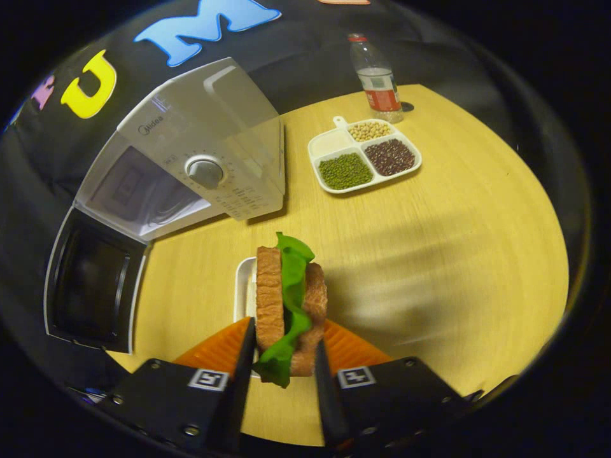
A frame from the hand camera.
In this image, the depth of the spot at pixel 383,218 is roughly 24.2 centimetres.
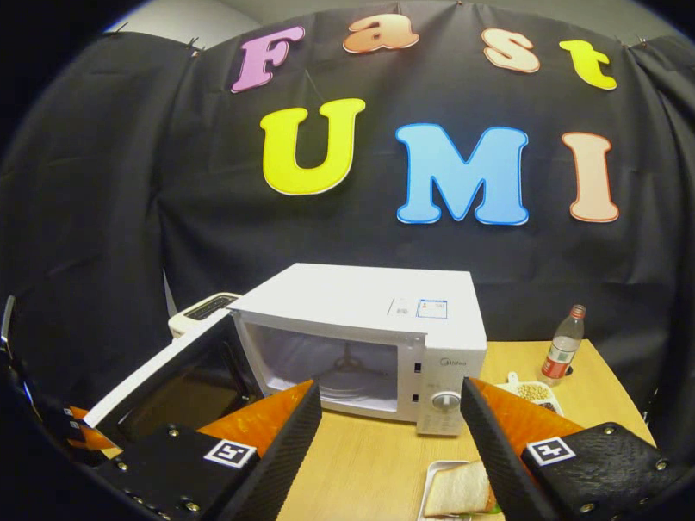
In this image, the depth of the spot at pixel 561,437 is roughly 5.3 centimetres.
